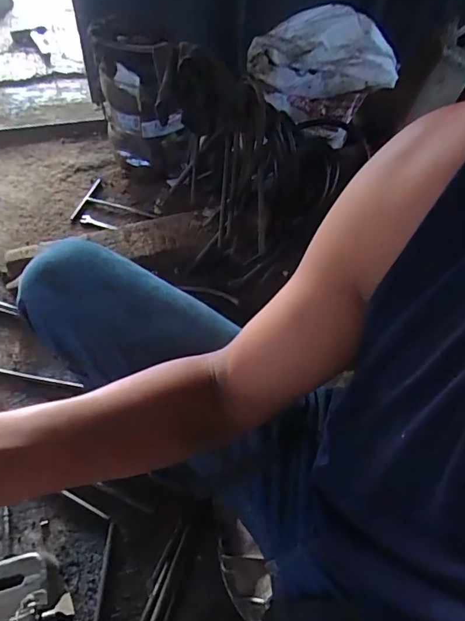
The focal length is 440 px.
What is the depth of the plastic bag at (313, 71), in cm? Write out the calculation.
Edge pixels: (246, 65), (398, 65)
True size ≈ 37.8 cm
Size in pixels = 398 - 246 = 152 px
Depth = focal length × true size / size in pixels = 440 × 37.8 / 152 = 109.4 cm
